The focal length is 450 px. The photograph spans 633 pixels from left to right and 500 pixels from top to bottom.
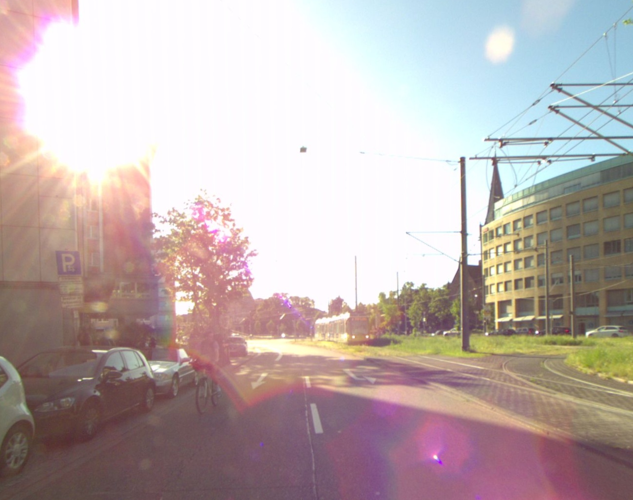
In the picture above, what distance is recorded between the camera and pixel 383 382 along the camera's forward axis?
13.5m

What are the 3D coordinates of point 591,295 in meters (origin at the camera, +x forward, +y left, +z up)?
(66.82, -41.69, -7.15)

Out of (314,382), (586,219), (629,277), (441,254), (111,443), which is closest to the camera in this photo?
(111,443)

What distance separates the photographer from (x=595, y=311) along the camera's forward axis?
6617 cm

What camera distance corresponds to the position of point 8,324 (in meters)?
15.9

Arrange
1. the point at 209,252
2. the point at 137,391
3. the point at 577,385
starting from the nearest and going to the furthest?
the point at 137,391 → the point at 577,385 → the point at 209,252

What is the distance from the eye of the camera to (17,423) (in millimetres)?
5107

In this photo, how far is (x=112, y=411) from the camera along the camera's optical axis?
748 centimetres

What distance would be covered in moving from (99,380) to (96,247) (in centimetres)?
4412

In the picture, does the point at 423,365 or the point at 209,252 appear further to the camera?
the point at 209,252

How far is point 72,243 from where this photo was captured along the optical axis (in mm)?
17362

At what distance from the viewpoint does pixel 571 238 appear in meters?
70.3

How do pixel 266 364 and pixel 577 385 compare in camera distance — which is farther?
pixel 266 364

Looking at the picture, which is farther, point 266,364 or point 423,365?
point 266,364

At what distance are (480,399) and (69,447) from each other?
7.88m

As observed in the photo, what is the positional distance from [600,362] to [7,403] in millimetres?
15279

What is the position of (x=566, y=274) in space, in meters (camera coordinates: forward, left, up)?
(70.40, -39.41, -4.09)

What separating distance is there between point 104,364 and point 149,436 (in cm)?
152

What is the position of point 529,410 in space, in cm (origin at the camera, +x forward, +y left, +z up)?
(795, -404, -302)

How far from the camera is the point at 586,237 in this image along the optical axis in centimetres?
6848

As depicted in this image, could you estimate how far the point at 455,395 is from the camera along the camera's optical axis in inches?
392

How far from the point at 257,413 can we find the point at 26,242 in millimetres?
12597

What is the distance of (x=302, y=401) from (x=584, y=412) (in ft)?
19.7
